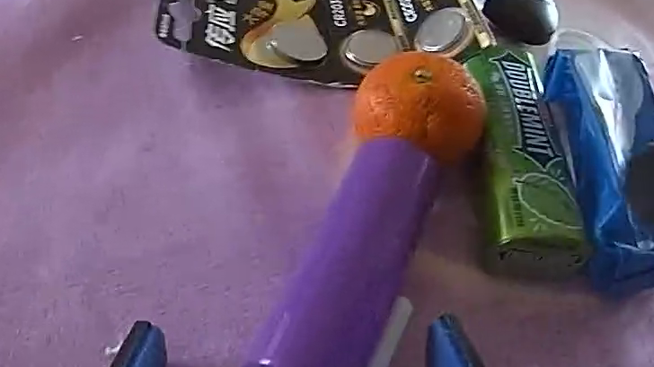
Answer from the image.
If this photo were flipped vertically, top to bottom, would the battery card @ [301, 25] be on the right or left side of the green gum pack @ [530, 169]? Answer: Left.
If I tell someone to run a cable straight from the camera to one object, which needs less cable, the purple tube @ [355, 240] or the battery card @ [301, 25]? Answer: The purple tube.
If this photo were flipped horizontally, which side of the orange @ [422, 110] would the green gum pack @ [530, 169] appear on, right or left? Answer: Left.
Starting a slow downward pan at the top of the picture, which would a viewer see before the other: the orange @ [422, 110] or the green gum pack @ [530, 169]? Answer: The orange.
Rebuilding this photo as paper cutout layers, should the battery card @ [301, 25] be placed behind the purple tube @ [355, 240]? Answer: Yes.
